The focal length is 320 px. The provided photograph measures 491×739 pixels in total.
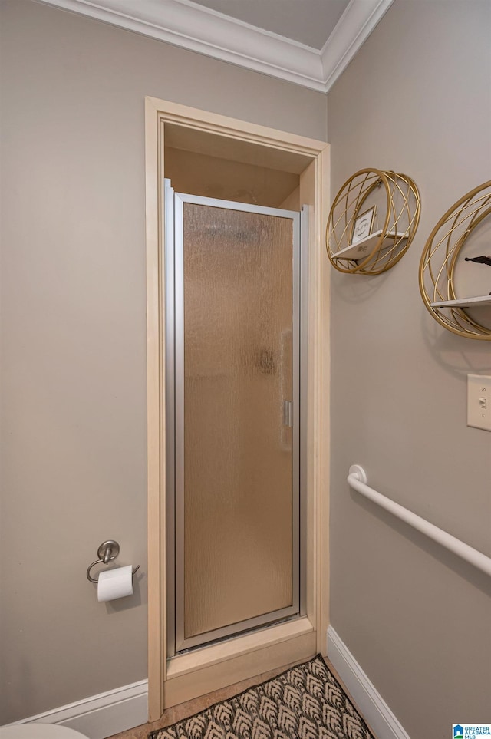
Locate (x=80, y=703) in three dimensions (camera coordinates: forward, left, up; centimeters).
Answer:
(108, 55, -112)

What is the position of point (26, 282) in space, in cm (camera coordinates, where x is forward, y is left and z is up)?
(99, 67, 27)

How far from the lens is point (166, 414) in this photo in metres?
1.18

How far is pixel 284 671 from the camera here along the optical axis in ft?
4.29

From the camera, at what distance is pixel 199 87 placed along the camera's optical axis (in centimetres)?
116

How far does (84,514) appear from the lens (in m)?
1.07

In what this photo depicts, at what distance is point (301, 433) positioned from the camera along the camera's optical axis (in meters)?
1.42

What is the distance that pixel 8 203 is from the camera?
38.1 inches

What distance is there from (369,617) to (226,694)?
0.63 meters

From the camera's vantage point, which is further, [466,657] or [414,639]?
[414,639]

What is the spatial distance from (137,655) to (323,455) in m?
0.99

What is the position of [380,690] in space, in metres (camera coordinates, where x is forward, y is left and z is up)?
(1.08, -0.46, -1.08)

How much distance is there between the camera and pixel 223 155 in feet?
4.35

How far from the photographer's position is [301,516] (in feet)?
4.72

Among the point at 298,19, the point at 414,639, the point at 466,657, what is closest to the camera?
the point at 466,657

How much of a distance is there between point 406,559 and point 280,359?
814 mm

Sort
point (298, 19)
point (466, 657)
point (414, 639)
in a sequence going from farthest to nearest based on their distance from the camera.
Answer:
point (298, 19)
point (414, 639)
point (466, 657)

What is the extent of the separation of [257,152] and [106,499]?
1434 mm

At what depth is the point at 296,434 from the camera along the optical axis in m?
1.42

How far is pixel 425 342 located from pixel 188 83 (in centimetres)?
121

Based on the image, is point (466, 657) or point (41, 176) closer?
point (466, 657)

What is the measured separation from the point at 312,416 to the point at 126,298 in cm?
86

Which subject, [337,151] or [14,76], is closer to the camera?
[14,76]
